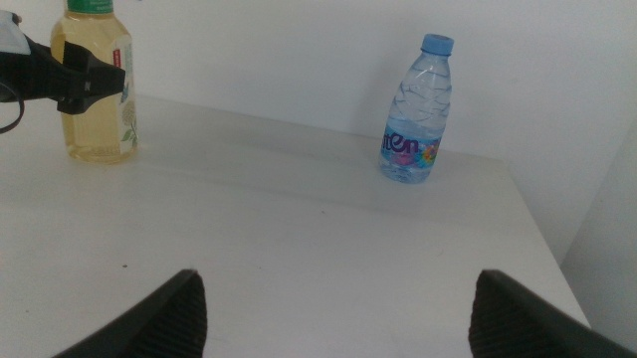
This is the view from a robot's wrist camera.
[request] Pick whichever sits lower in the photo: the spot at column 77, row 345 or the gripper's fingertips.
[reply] the spot at column 77, row 345
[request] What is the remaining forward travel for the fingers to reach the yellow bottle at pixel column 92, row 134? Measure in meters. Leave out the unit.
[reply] 0.350
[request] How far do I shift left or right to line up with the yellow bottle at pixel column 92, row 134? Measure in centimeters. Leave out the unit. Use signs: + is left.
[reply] +24.0
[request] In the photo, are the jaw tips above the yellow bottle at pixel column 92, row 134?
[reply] no
